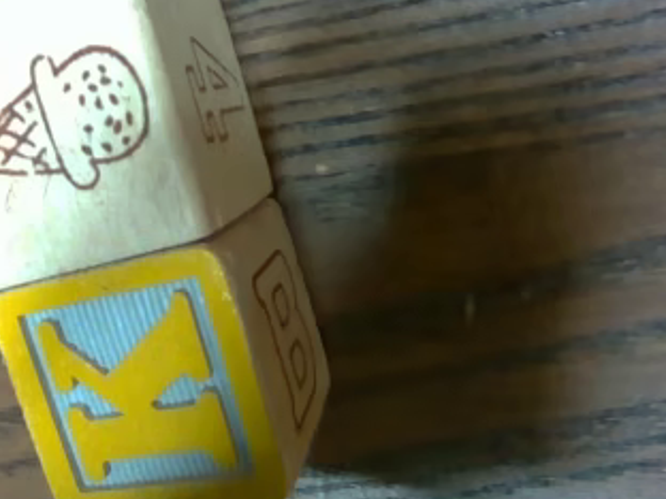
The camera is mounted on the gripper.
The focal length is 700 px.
Guess how far the spot at pixel x=122, y=237 is from the lens. Give it in mm. Roughly is fine. Somewhere near 73 millimetres.
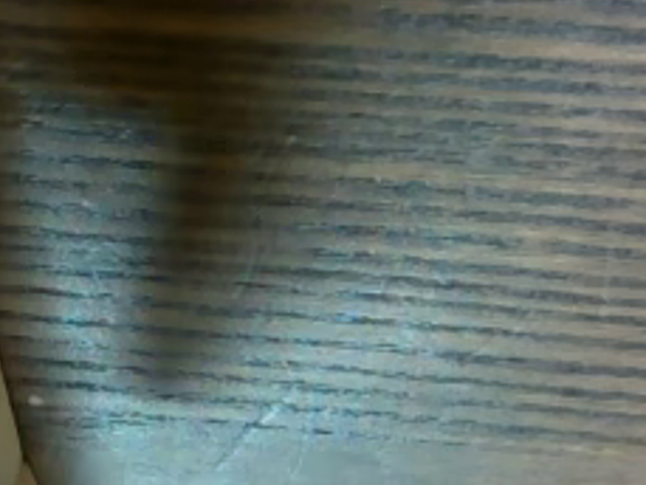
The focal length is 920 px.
Guess how far the spot at pixel x=306, y=26 is from the lens. Give it in mm. Roughly is fine. Somewhere near 91 millimetres.
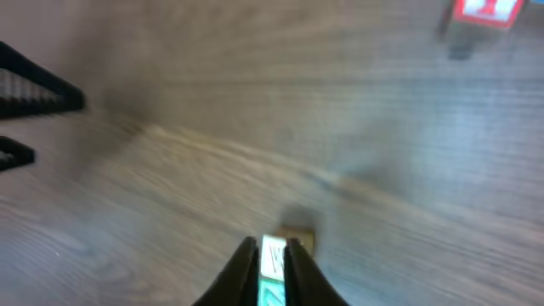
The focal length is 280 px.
Guess how far the spot at pixel x=325, y=265 is from the lens. Give it in mm. Roughly is fine. Somewhere near 212 millimetres.
